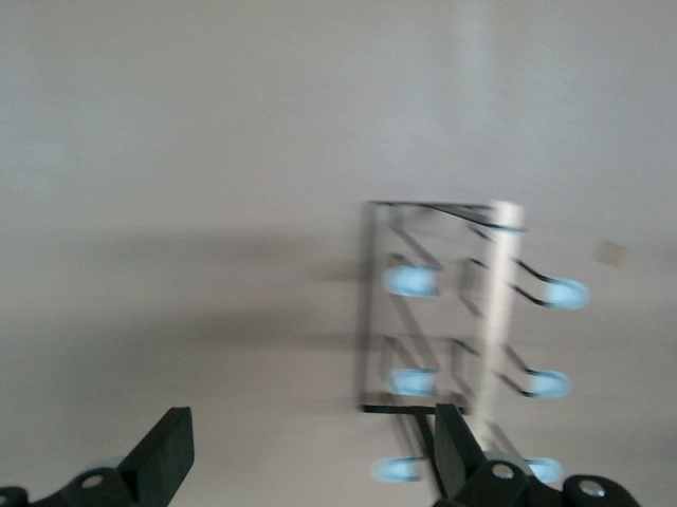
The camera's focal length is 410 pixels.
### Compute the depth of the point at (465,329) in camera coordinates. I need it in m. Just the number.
0.433

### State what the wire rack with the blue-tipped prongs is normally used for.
It looks like a rack for holding or drying items such as cups or mugs.

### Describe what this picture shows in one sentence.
A blurry view of a black wire rack with light blue-tipped prongs and a white upright piece on a plain pale surface, with black gripper fingers at the bottom edge.

